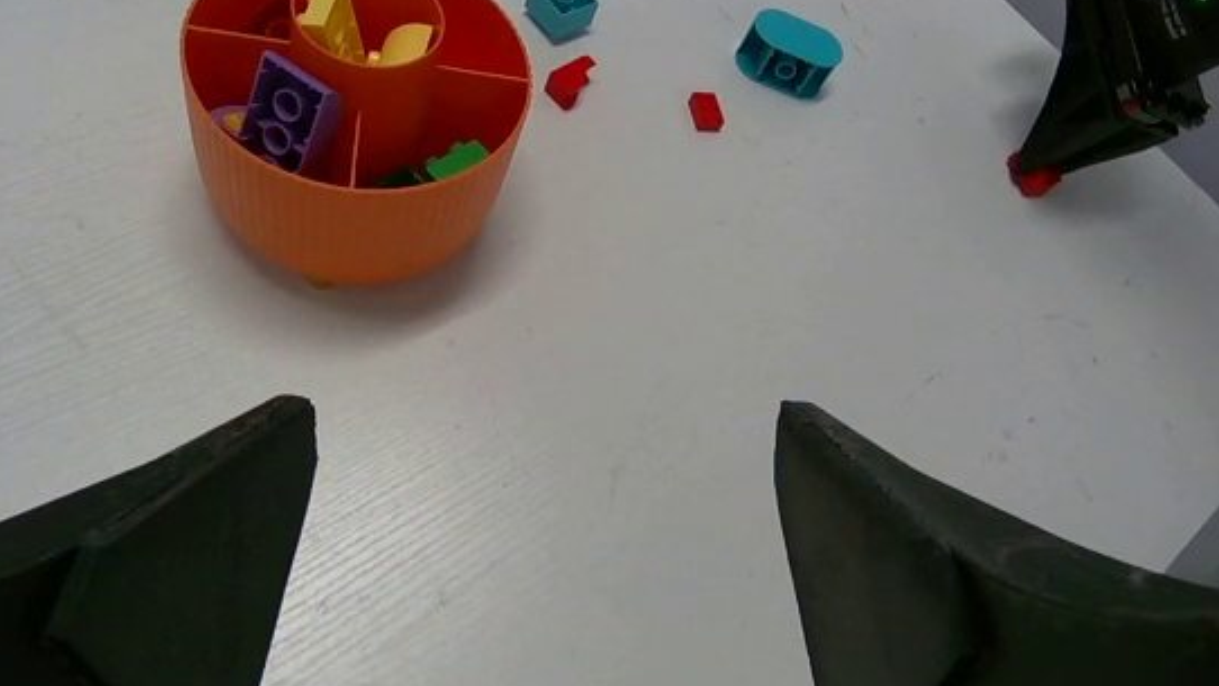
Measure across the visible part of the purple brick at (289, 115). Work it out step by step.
True span ≈ 3.6 cm
Opposite edges: (253, 96), (332, 139)
Apparent span = √((332 - 253)² + (139 - 96)²) = 90 px
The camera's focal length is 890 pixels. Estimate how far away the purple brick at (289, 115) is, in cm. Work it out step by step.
Depth = focal length × true span / apparent span = 890 × 3.6 / 90 = 35.6 cm
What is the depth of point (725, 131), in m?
0.56
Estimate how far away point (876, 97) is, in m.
0.62
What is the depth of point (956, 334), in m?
0.53
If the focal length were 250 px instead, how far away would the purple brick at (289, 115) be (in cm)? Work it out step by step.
Depth = focal length × true span / apparent span = 250 × 3.6 / 90 = 10.0 cm
